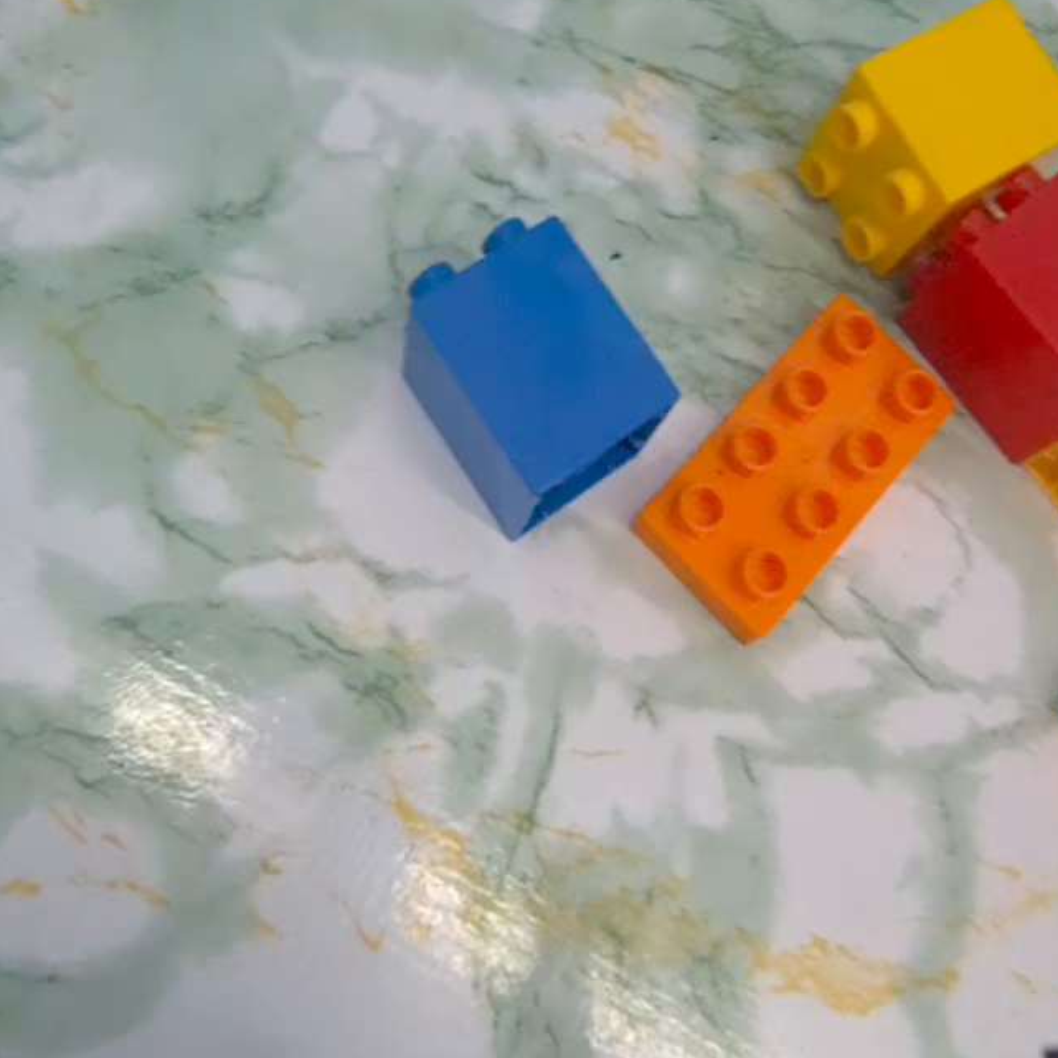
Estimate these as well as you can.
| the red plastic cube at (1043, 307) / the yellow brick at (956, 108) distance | 4.1 cm |
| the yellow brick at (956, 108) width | 3.2 cm |
